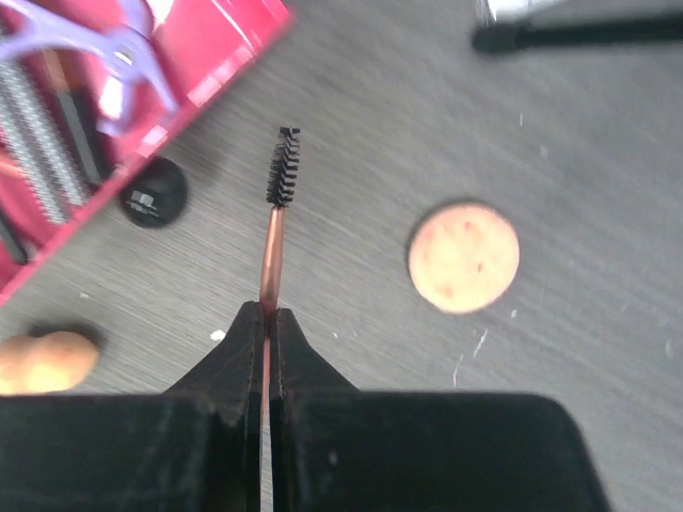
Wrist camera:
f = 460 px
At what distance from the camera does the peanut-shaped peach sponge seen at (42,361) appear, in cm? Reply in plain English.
The camera is separated from the peanut-shaped peach sponge seen at (42,361) by 24.8 centimeters.

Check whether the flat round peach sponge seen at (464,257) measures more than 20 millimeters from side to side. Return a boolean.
true

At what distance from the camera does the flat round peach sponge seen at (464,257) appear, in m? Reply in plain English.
The flat round peach sponge seen at (464,257) sits 0.249 meters from the camera.

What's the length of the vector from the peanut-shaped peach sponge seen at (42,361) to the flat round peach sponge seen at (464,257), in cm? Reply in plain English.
The distance from the peanut-shaped peach sponge seen at (42,361) to the flat round peach sponge seen at (464,257) is 23.5 centimeters.

